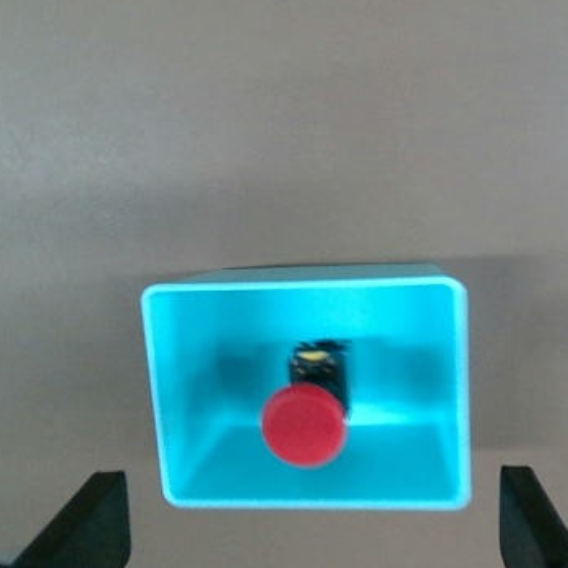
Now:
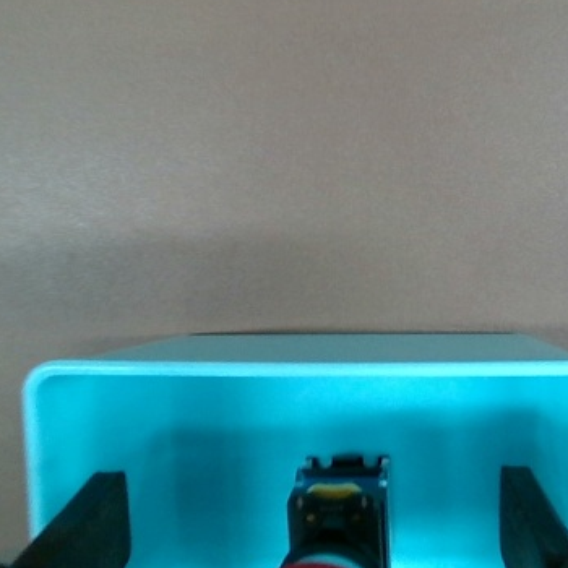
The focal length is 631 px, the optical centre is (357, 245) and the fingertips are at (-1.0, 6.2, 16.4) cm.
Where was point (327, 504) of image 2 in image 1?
[310, 362]
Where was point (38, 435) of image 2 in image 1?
[150, 326]
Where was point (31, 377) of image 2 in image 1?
[145, 295]
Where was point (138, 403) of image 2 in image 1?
[197, 314]
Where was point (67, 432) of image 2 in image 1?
[162, 327]
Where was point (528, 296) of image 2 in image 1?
[432, 239]
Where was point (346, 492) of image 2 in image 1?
[321, 356]
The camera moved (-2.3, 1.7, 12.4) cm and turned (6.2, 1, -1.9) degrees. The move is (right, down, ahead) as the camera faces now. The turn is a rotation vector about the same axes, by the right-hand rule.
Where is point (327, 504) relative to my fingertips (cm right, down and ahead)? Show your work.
Same point in image 1: (310, 362)
Lens distortion: small
Without the rotation = (310, 362) rotated by (-6.2, -1, 1.9) degrees = (292, 433)
Disparity in y = 433 − 504 = -71 px
Pixels from centre = 433 − 245 = 188 px
Depth = (focal length × move down − pixels from centre × move ahead) ÷ disparity = (631 × 1.7 − 188 × 12.4) ÷ (-71) = (1072.7 − 2331.2) ÷ (-71) = -1258.5 ÷ (-71) = 17.7 cm
Right of the camera = (x − centre x) × depth ÷ focal length = (327 − 357) × 17.7 ÷ 631 = -0.8 cm
Down from the camera = (y − centre y) × depth ÷ focal length = (504 − 245) × 17.7 ÷ 631 = 7.3 cm
Offset = (right, down, depth) − fingertips = (-0.8, 7.3, 17.7) − (-1.0, 6.2, 16.4) = (0.2, 1.1, 1.3) cm
Between the fingers? maybe
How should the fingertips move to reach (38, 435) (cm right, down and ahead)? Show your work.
Same point in image 1: (150, 326)
Lens distortion: small
Without the rotation = (150, 326) rotated by (-6.2, -1, 1.9) degrees = (130, 390)
Disparity in x = 130 − 38 = 92 px
Pixels from centre = 130 − 357 = -227 px
Depth = (focal length × move right − pixels from centre × move ahead) ÷ disparity = (631 × (-2.3) − (-227) × 12.4) ÷ 92 = (-1451.3 − (-2814.8)) ÷ 92 = 1363.5 ÷ 92 = 14.8 cm
Right of the camera = (x − centre x) × depth ÷ focal length = (38 − 357) × 14.8 ÷ 631 = -7.5 cm
Down from the camera = (y − centre y) × depth ÷ focal length = (435 − 245) × 14.8 ÷ 631 = 4.5 cm
Offset = (right, down, depth) − fingertips = (-7.5, 4.5, 14.8) − (-1.0, 6.2, 16.4) = (-6.5, -1.7, -1.6) cm
Between the fingers? no
